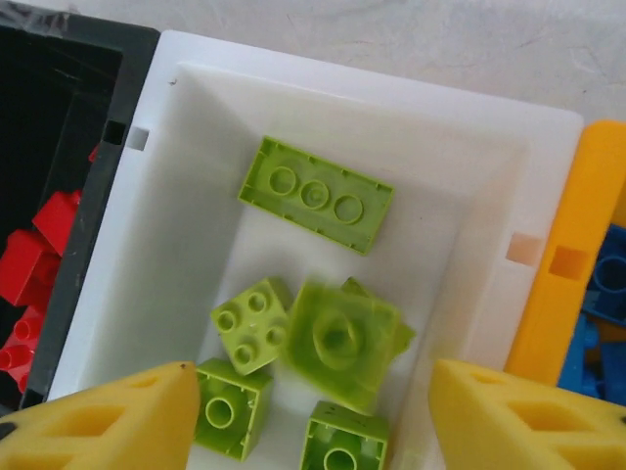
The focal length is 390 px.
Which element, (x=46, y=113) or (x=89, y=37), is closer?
(x=89, y=37)

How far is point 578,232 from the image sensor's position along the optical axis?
9.0 cm

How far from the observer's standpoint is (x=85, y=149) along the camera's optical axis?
214mm

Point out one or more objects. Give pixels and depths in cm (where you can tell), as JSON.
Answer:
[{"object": "black bin", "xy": [98, 196], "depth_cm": 12.1}, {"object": "white bin", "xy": [469, 196]}, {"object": "orange bin", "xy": [567, 264], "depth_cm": 9.1}]

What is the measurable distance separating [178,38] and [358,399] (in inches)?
5.15

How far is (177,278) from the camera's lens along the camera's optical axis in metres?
0.147

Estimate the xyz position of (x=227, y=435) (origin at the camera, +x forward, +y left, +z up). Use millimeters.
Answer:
(165, 35, -86)

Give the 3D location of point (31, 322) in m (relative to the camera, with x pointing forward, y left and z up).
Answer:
(0.170, 0.124, -0.039)

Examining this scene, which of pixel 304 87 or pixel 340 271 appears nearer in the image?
pixel 304 87

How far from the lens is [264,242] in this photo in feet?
0.617

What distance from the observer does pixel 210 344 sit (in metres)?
0.188

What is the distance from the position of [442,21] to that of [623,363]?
15.6cm

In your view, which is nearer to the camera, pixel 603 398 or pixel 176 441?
pixel 176 441

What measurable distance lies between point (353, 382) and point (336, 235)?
62mm

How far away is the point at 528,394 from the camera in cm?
7.1

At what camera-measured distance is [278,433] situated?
0.178 m

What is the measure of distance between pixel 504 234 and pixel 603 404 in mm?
42

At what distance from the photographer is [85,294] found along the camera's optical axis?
0.391 feet
